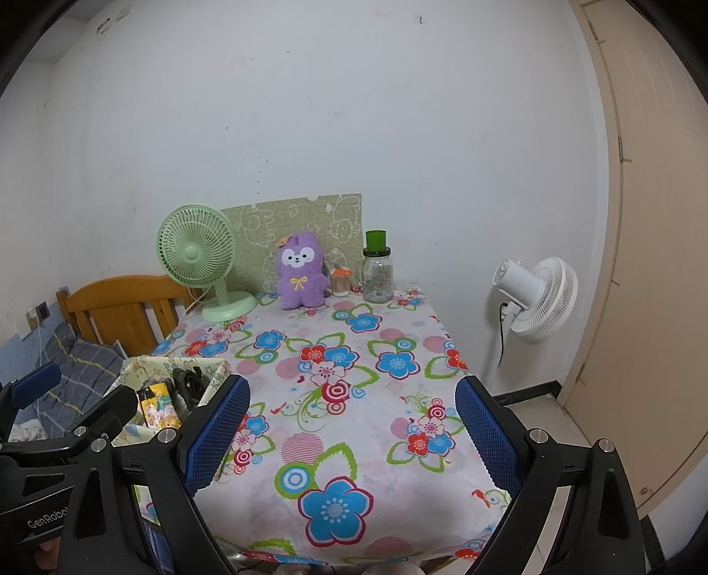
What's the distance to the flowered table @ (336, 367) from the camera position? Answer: 19.3 in
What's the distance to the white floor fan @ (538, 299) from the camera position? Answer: 26.7 in
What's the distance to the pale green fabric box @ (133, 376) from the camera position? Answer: 13.4 in
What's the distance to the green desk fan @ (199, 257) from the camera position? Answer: 22.4 in
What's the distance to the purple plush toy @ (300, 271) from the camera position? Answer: 28.0 in
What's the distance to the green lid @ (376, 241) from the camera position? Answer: 26.3 in
